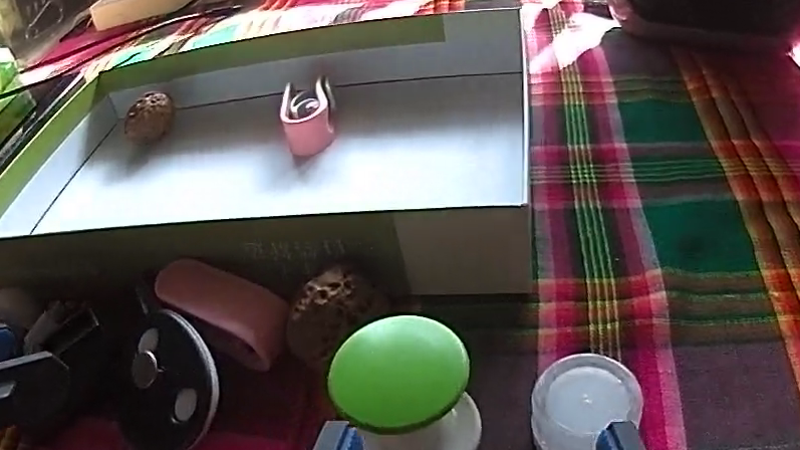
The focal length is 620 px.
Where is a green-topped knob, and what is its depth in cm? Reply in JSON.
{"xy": [396, 377], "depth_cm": 14.1}
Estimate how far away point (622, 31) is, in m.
0.32
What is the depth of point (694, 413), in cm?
15.9
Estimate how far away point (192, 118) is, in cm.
30.0
